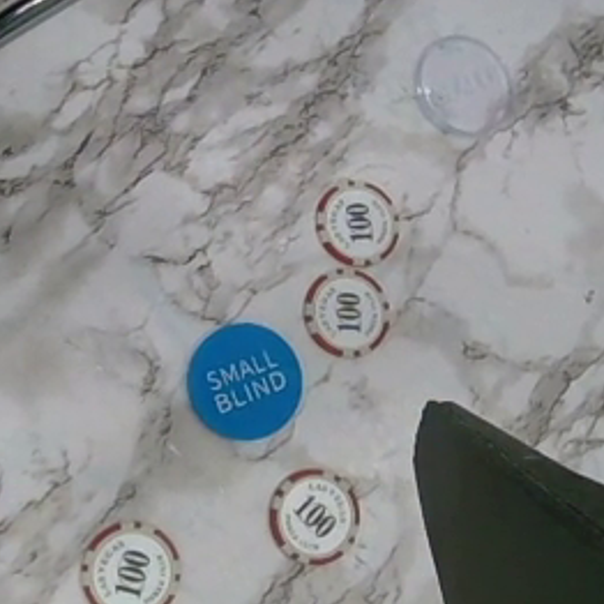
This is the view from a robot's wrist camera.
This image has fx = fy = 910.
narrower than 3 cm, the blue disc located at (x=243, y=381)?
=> Nope
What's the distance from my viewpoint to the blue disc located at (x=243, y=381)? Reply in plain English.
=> Along the camera's viewing axis, the blue disc located at (x=243, y=381) is 38.6 cm out.
